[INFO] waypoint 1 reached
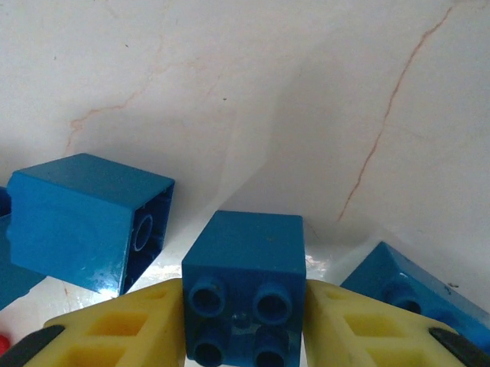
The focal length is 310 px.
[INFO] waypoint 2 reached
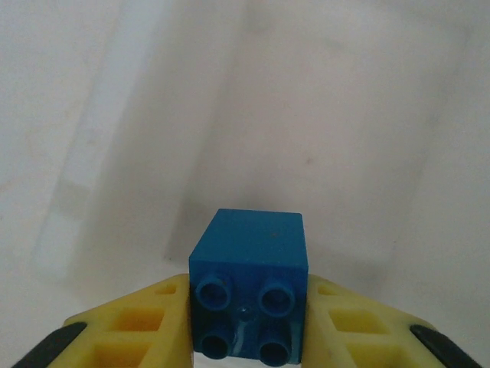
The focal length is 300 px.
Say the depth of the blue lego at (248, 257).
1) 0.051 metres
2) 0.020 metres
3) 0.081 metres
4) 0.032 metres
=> 3
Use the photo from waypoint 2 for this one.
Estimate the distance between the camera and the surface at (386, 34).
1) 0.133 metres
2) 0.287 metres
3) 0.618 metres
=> 1
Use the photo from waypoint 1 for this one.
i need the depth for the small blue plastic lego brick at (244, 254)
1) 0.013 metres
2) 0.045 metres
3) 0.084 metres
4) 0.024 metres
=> 3
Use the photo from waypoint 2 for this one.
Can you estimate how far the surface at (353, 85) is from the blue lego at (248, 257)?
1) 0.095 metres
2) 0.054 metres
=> 1
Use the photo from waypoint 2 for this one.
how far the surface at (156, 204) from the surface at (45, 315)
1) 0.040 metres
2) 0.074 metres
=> 2
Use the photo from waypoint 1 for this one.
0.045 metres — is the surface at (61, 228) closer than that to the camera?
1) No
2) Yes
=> 1
